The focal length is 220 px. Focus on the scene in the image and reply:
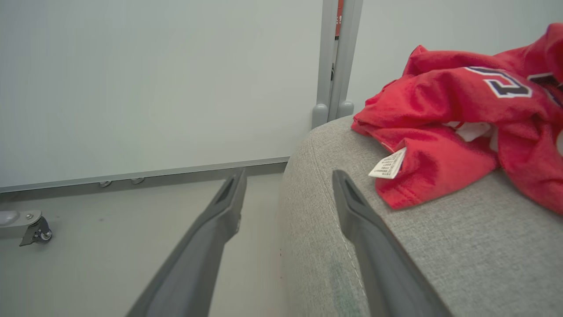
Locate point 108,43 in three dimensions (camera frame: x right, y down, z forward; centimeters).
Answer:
(-34.1, -22.9, 41.6)

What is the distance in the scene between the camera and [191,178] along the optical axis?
70.0cm

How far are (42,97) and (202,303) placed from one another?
2.191 feet

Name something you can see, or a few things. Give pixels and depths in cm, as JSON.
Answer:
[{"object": "seat", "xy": [440, 246], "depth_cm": 13.6}]

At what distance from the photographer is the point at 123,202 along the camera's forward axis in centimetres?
63.5

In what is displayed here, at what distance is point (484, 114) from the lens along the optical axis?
149 millimetres

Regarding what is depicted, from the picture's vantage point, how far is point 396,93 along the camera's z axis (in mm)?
198

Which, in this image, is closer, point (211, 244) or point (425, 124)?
point (211, 244)

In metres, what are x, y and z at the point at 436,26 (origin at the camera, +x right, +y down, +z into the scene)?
(0.353, -0.299, 0.472)

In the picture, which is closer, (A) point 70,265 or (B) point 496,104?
(B) point 496,104

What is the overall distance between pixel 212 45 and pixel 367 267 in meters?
0.492

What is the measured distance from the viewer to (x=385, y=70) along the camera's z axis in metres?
0.524

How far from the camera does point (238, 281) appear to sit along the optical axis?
0.455m

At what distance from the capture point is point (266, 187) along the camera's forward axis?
65.6cm

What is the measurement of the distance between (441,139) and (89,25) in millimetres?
588

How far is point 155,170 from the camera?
0.620 metres

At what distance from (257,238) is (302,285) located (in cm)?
35.2
